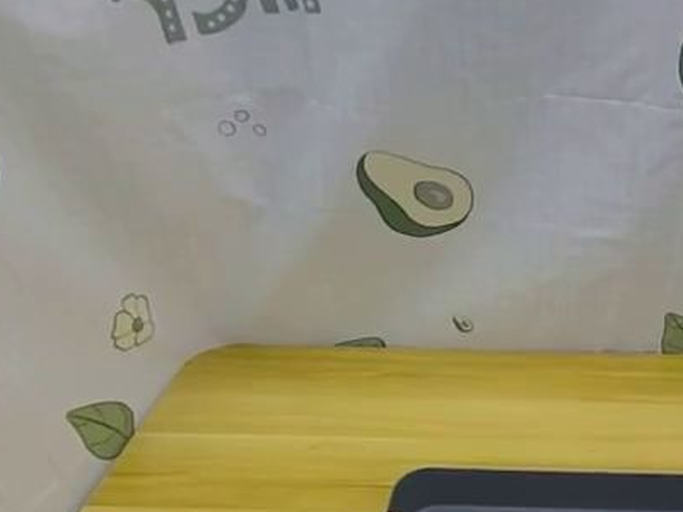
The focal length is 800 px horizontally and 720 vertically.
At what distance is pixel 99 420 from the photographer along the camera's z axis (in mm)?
718

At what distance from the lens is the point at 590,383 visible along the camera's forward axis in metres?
0.690

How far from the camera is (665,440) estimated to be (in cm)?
60.5

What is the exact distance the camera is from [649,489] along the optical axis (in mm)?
565

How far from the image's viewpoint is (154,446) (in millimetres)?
728

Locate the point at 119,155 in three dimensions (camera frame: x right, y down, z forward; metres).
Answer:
(-0.150, -0.075, 0.677)

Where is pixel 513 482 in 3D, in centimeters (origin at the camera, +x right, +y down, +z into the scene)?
(12.5, 19.2, 59.5)

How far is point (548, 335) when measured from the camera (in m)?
0.753

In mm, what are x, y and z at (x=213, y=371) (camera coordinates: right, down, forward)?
(-115, 121, 804)

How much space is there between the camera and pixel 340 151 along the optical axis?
2.248 feet

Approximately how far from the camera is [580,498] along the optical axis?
1.880 feet

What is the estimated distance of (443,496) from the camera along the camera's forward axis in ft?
1.959
